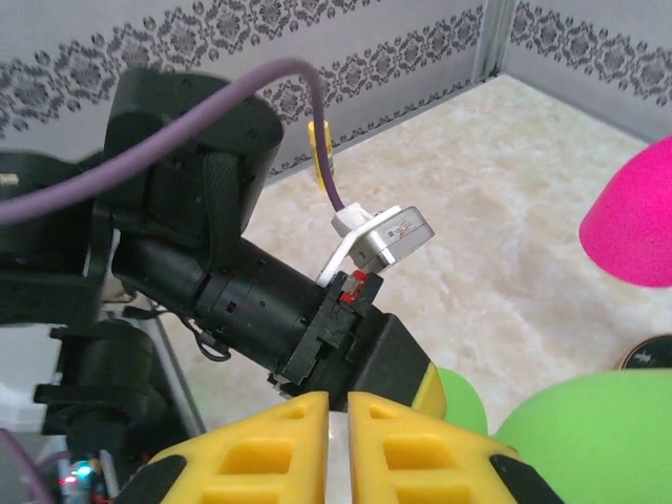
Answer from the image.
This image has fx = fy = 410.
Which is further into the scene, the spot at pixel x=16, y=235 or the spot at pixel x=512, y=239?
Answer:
The spot at pixel x=512, y=239 is more distant.
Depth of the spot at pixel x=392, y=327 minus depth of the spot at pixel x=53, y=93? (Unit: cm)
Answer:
About -24.0 centimetres.
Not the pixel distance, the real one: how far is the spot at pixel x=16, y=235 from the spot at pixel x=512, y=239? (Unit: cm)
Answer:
The distance is about 49.5 centimetres.
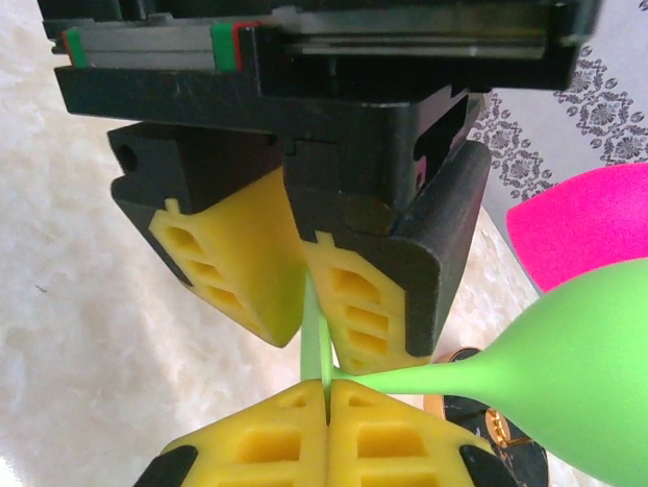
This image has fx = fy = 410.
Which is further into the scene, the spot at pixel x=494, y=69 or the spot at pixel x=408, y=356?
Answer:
The spot at pixel x=408, y=356 is more distant.
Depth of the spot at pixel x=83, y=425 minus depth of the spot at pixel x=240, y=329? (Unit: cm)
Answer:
About -8.3 centimetres.
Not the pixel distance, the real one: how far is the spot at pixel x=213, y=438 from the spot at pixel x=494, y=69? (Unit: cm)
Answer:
The distance is about 7.3 centimetres.
